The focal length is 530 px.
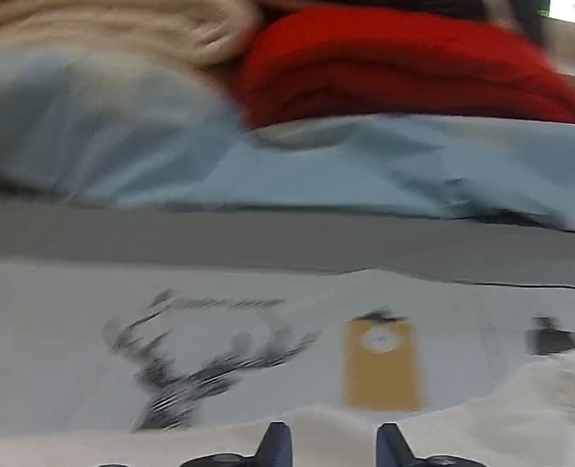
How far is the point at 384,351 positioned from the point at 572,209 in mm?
420

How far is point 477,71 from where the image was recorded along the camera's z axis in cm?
70.0

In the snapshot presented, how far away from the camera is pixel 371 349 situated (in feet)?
1.419

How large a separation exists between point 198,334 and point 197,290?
0.078 m

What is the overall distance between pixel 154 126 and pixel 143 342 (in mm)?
391

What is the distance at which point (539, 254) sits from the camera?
598mm

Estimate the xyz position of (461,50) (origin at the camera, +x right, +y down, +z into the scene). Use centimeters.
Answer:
(24.1, -27.0, 69.3)

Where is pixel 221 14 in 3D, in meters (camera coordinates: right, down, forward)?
(-0.109, -0.350, 0.779)

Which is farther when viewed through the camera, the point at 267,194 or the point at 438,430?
the point at 267,194

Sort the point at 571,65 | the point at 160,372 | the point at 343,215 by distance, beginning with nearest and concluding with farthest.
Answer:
the point at 160,372 < the point at 343,215 < the point at 571,65

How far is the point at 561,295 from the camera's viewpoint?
0.510 meters

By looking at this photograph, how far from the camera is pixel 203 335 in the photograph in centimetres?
45.1

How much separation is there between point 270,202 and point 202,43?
0.295 metres

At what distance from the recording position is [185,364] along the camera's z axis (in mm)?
413

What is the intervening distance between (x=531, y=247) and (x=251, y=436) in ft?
1.478

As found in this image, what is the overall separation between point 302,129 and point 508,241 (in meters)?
0.338

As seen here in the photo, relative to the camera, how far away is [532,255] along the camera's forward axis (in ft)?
1.948

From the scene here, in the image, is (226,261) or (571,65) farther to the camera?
(571,65)

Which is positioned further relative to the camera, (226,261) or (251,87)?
(251,87)

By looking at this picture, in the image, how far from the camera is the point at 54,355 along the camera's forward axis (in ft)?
1.386

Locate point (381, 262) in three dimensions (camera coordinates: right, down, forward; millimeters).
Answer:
(104, 32, 575)

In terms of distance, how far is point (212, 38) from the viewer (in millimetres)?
786

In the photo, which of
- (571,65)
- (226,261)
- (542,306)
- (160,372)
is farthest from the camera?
(571,65)
